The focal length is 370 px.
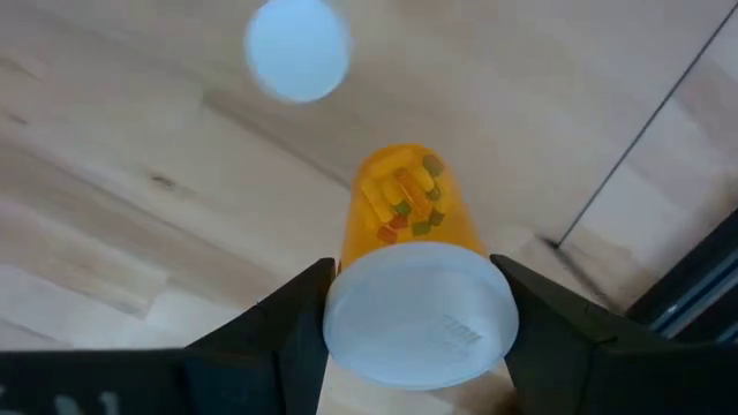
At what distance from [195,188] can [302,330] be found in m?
0.175

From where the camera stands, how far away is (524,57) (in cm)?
20.4

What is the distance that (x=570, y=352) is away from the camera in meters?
0.066

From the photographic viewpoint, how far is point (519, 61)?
0.205 meters

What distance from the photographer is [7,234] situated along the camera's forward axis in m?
0.224

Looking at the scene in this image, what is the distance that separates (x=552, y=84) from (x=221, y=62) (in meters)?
0.182

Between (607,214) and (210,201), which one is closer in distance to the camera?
(210,201)

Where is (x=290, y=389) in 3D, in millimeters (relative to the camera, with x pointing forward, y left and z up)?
(70, 15, -34)

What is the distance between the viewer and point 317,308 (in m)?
0.087

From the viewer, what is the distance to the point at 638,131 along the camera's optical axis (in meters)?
0.226

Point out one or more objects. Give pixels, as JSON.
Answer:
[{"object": "orange medicine bottle", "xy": [403, 208]}]

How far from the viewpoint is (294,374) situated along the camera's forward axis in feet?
0.247

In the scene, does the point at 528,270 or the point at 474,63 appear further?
the point at 474,63

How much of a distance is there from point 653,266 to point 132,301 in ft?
1.199

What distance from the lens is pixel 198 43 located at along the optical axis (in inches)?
7.51

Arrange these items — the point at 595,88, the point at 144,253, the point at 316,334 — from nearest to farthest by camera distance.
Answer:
1. the point at 316,334
2. the point at 595,88
3. the point at 144,253

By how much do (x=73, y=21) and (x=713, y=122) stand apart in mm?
361

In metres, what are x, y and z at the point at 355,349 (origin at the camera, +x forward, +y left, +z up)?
(0.086, 0.004, -0.032)
